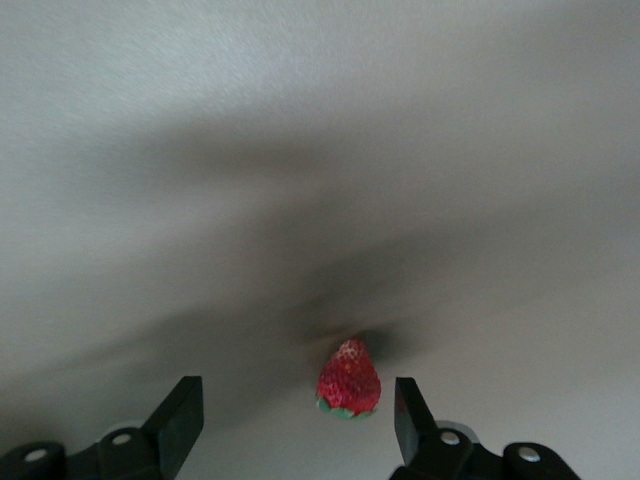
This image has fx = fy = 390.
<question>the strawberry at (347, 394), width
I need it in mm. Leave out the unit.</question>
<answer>28</answer>
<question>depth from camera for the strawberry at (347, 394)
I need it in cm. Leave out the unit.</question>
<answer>17.3</answer>
